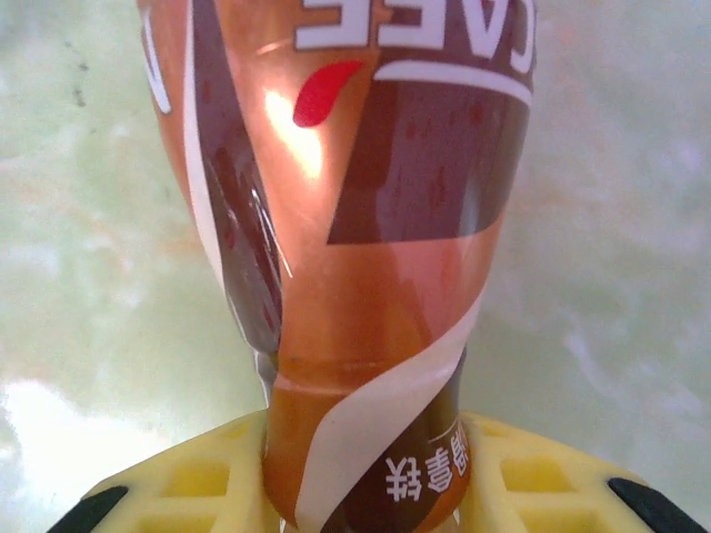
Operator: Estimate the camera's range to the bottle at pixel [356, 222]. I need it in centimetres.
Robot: 5.2 cm.
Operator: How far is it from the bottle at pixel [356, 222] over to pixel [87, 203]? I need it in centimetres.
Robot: 9.4 cm.
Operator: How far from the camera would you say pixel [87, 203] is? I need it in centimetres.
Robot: 11.3 cm.
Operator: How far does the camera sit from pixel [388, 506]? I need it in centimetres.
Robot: 6.4 cm.
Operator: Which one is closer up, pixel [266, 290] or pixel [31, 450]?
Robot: Pixel [266, 290].
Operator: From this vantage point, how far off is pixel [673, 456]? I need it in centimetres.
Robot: 11.9 cm.
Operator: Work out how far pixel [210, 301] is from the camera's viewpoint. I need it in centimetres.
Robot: 11.4 cm.
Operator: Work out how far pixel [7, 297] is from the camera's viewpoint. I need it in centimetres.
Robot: 11.1 cm.
